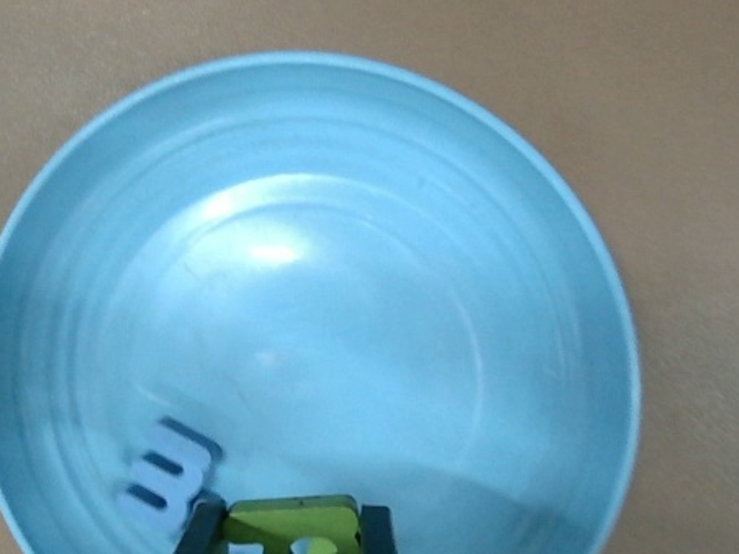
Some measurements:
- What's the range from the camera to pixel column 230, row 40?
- 8.0 inches
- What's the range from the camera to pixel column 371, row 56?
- 8.0 inches
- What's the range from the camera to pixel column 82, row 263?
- 7.8 inches
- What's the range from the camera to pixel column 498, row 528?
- 7.8 inches
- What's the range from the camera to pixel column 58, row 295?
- 7.8 inches
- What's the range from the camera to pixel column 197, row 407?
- 8.1 inches
